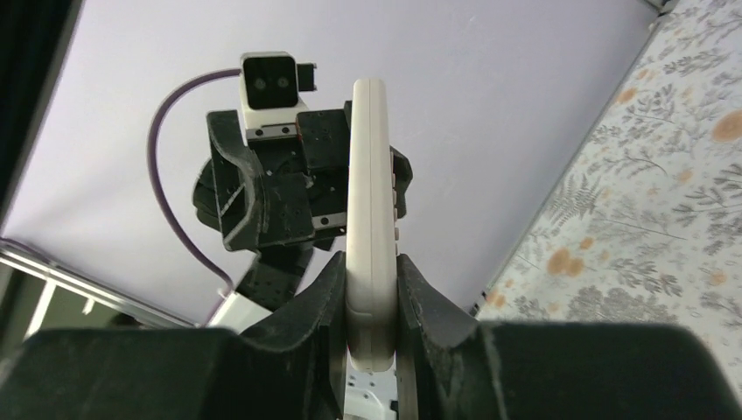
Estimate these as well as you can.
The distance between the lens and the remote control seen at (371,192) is 14 cm.
